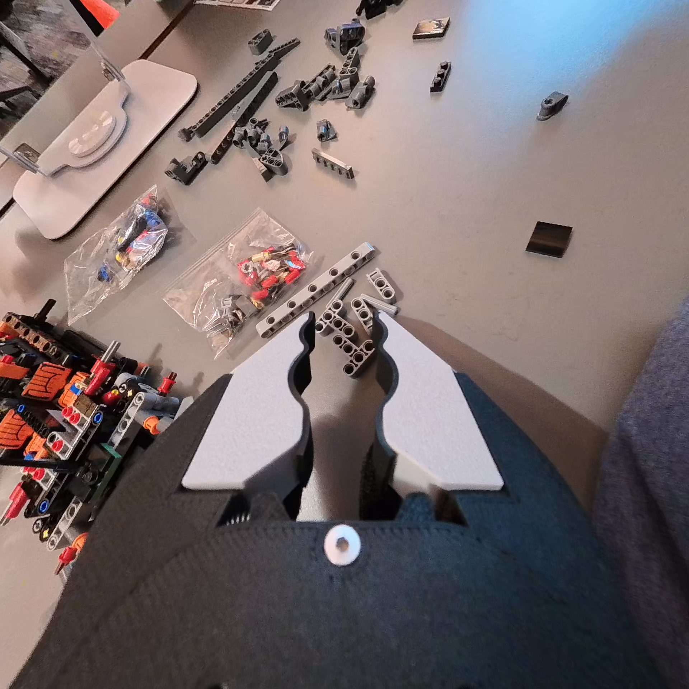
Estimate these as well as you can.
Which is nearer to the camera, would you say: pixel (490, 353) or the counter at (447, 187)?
Pixel (490, 353).

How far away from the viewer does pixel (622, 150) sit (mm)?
154 millimeters.

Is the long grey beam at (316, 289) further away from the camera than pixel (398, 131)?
No.

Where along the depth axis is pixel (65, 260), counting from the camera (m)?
0.275 meters.

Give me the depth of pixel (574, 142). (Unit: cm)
16.3 centimeters.

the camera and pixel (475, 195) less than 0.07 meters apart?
No.

